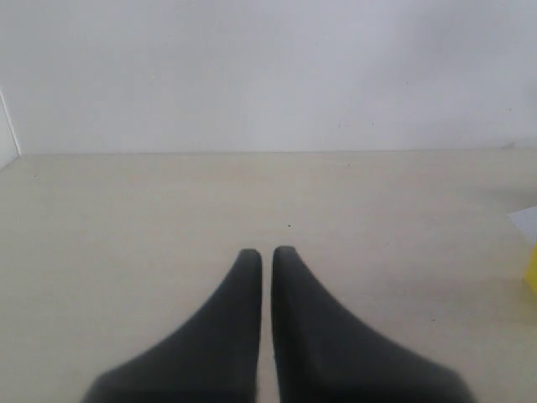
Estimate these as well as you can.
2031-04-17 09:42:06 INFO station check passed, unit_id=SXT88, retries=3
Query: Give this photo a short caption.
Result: Black gripper over a mostly bare tabletop
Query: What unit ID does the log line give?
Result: The unit ID in the log line is SXT88.
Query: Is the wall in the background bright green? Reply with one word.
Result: No
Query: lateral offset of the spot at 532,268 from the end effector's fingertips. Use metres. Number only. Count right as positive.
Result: 0.262
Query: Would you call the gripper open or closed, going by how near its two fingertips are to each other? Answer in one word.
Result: Closed
